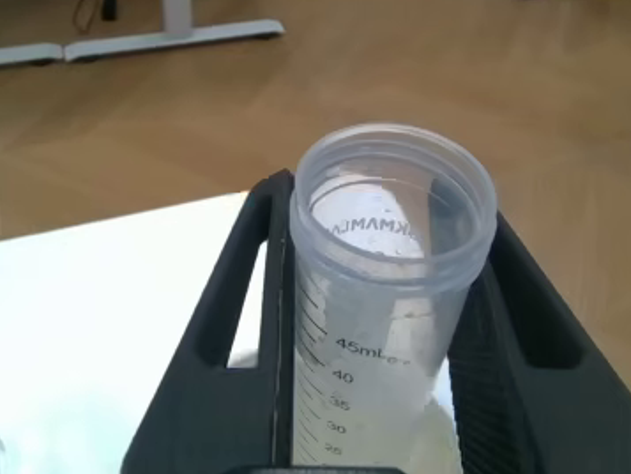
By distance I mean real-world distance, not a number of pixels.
The straight-line distance between the spot at (186, 121) and the spot at (220, 105) is 0.10m.
The camera sees the spot at (16, 377) at a depth of 0.24m.
From where the picture was taken, the spot at (525, 232) is about 1.28m away.
The nearer to the camera, of the spot at (186, 121) and the spot at (117, 257), is the spot at (117, 257).
distance from the spot at (117, 257) to the spot at (449, 107) is roughly 1.38m
The 3D distance between the spot at (94, 53) and the spot at (16, 377) comes to 1.42m.
